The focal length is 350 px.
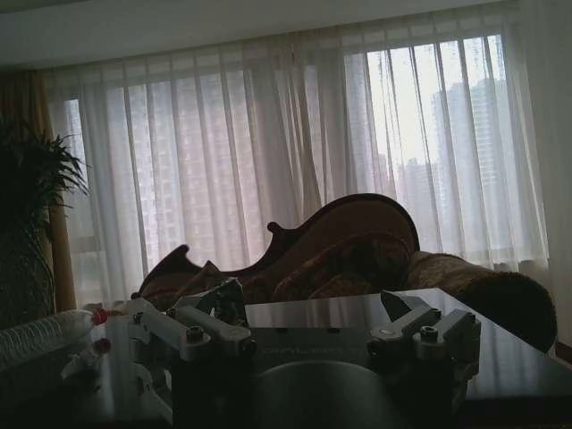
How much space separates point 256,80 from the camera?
258.4 centimetres

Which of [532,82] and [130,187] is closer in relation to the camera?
[532,82]

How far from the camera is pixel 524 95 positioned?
2413mm

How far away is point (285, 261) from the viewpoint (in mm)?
1957

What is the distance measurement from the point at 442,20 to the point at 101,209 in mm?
2893

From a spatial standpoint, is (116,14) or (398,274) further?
(116,14)

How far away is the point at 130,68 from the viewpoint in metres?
2.655

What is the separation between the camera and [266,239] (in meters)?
2.580

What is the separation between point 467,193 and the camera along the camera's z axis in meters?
2.447

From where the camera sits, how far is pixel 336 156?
8.404 feet

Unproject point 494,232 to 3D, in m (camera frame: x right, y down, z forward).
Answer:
(1.513, 0.108, 2.450)

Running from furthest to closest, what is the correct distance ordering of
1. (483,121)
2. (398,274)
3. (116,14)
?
(483,121)
(116,14)
(398,274)

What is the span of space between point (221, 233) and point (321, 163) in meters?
0.907

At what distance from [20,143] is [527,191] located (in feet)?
10.479

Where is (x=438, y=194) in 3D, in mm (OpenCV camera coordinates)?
(1121, -165, 2476)

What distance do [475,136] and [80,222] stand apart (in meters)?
3.013

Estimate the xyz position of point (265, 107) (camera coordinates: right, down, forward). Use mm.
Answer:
(-112, -813, 2580)

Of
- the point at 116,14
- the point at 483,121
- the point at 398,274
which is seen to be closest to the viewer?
the point at 398,274

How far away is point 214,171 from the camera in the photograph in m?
2.615

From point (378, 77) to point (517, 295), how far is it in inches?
75.86

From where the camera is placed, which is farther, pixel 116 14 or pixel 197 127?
pixel 197 127

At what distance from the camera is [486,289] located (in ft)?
3.506

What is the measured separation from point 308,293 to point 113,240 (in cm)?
176.3
